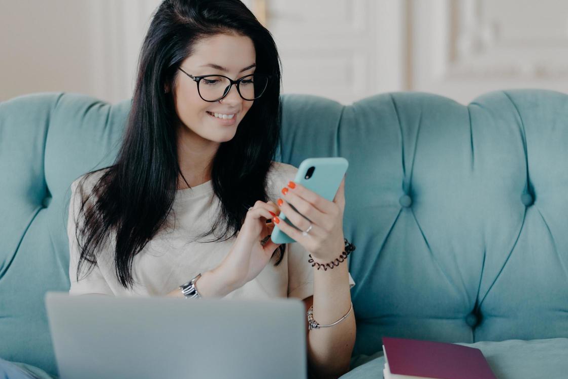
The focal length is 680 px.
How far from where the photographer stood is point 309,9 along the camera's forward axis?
2985mm

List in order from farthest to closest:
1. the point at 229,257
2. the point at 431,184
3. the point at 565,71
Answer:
the point at 565,71, the point at 431,184, the point at 229,257

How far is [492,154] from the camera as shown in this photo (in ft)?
4.18

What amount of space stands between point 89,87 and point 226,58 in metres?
2.01

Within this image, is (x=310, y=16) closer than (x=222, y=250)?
No

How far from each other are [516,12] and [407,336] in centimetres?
213

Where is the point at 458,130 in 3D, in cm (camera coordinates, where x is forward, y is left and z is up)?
(130, -34, 11)

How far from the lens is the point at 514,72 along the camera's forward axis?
2.97m

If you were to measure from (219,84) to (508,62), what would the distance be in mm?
2160

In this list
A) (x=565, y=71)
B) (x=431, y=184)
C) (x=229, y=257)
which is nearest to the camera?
(x=229, y=257)

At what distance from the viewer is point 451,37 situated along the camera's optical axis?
9.72 feet

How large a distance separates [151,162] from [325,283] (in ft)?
1.24

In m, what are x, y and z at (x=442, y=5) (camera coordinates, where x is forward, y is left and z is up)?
(2.93, -0.69, 0.80)

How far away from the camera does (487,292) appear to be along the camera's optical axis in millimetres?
1252

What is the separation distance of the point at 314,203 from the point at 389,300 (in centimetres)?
39

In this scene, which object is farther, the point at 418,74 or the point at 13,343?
the point at 418,74

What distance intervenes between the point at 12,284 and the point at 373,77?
207 cm

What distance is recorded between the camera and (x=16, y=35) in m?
2.77

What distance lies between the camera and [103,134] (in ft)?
4.37

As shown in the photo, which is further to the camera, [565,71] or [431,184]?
[565,71]

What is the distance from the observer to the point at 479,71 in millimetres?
2974

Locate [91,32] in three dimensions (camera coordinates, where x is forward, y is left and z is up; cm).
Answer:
(295, 83, 67)

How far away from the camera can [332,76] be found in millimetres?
3045
